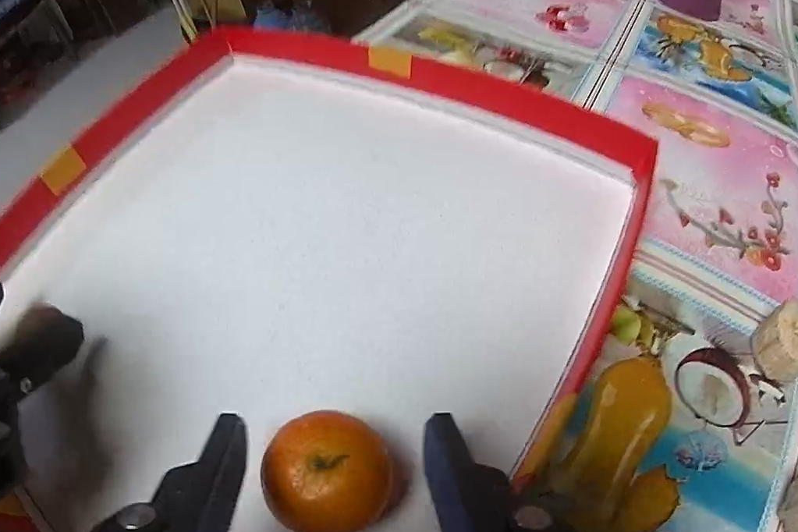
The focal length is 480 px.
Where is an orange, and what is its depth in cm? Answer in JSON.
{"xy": [327, 473], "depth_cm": 11.1}
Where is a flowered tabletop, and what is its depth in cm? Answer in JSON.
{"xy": [721, 200], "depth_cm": 16.4}
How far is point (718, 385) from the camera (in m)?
0.13
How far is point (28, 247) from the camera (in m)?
0.23
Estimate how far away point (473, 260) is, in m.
0.17
